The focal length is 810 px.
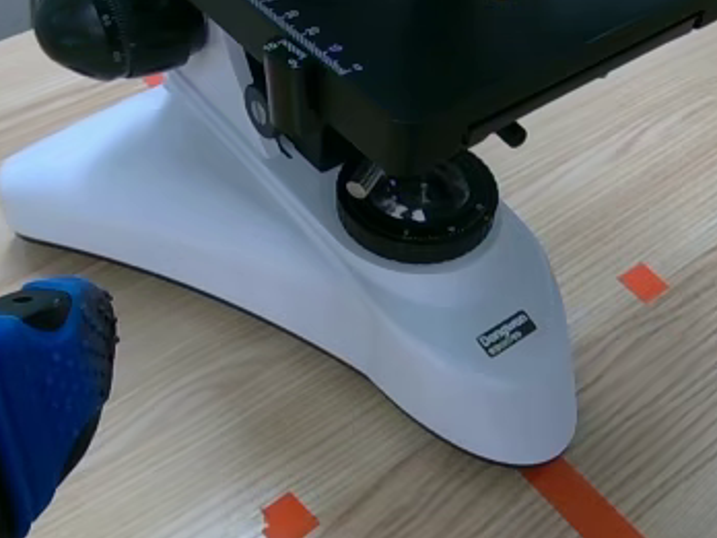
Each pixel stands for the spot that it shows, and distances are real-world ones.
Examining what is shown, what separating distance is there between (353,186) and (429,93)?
0.10 m

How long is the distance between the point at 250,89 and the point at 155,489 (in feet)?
0.54

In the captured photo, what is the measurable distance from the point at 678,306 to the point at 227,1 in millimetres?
263

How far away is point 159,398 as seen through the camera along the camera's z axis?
1.167ft

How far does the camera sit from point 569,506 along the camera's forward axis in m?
0.33

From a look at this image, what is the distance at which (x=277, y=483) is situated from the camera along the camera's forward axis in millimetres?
330

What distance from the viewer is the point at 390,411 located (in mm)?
354

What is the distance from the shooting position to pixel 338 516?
0.32m

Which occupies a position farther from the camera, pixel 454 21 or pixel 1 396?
pixel 454 21

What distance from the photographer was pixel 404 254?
0.31 metres

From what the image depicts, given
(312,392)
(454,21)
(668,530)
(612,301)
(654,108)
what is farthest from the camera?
(654,108)

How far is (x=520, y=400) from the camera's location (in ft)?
1.01

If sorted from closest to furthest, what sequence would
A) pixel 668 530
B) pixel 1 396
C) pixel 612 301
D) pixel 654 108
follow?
pixel 1 396 → pixel 668 530 → pixel 612 301 → pixel 654 108

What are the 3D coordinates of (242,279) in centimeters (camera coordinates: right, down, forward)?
(-5.1, 0.5, 35.5)

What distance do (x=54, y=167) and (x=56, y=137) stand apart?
0.03 m

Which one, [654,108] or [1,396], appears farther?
[654,108]

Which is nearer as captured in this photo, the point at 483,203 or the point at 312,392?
the point at 483,203

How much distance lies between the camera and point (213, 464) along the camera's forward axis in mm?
335

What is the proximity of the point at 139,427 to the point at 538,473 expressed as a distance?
17.2cm

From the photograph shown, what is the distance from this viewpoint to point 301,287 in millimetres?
338

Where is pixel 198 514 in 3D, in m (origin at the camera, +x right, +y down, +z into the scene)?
(-0.064, 0.099, 0.320)

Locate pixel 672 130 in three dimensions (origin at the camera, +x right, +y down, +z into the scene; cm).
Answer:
(18.8, -8.2, 48.9)

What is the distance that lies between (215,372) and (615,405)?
18.1 centimetres
